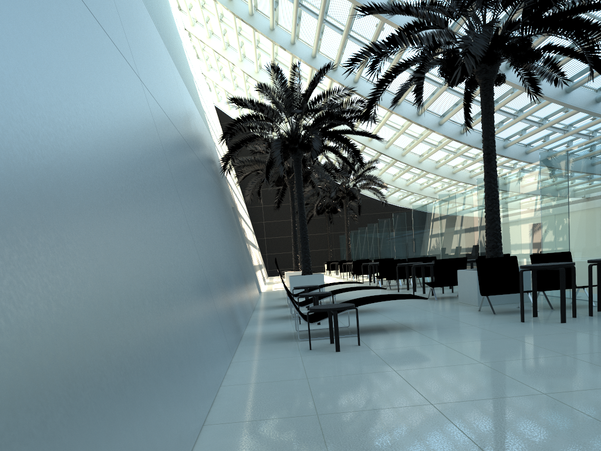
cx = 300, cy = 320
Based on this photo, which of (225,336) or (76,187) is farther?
(225,336)

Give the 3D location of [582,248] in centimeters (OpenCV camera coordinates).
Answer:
(490, -126, 889)

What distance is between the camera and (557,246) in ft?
30.4

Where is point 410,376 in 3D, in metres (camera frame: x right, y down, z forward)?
(0.97, 0.49, 4.52)

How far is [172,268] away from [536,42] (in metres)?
13.2

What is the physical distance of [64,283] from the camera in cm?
201

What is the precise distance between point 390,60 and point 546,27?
10093 millimetres

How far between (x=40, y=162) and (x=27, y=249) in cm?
57

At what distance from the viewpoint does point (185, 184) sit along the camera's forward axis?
6751 mm

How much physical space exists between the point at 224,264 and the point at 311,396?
493 cm

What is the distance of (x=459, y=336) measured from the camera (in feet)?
20.9

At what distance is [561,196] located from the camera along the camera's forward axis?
916cm

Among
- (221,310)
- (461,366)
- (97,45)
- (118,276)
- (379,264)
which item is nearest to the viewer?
(118,276)

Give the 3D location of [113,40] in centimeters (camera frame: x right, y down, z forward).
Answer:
(-174, -260, 475)

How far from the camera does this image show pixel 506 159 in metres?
22.8

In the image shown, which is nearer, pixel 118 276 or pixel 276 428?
pixel 118 276

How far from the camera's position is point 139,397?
247cm

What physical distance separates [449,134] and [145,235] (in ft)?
65.4

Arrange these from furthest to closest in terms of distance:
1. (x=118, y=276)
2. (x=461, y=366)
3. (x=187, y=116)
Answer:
(x=187, y=116)
(x=461, y=366)
(x=118, y=276)

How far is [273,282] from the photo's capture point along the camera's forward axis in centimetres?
2773

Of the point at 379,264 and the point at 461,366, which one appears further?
the point at 379,264

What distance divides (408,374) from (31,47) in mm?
3577

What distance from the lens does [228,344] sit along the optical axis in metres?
6.09
